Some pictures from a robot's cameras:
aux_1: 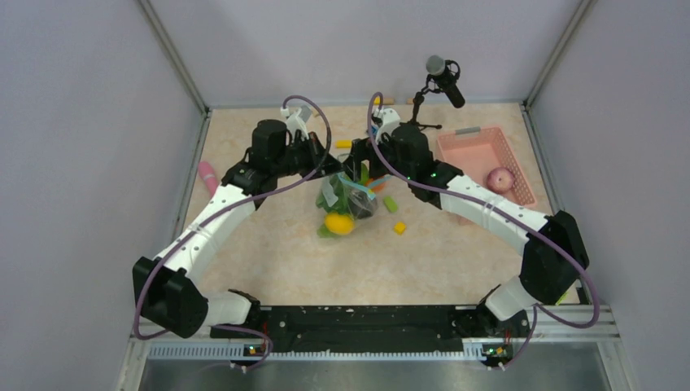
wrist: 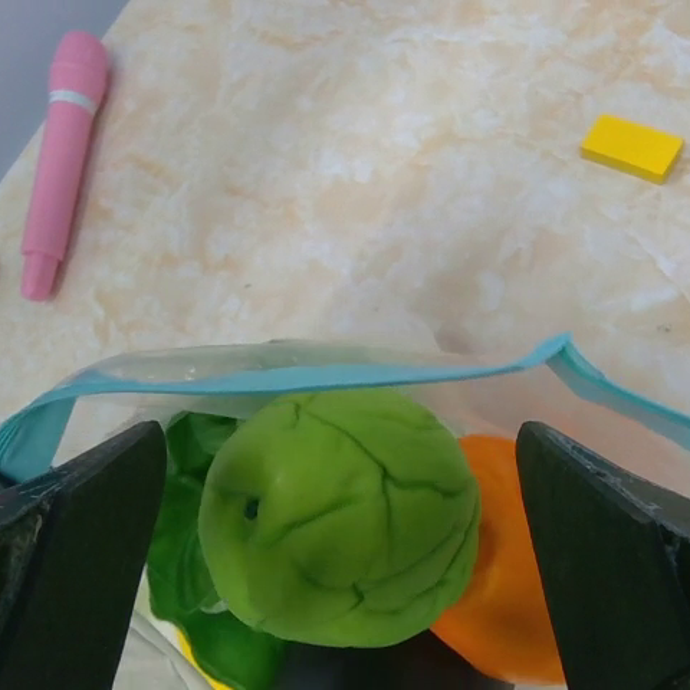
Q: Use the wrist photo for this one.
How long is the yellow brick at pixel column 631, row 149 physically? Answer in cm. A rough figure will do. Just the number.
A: 5
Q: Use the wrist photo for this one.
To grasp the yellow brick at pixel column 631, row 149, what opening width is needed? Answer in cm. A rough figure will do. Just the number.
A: 3
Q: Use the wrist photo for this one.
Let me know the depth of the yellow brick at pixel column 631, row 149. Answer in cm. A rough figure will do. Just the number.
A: 35
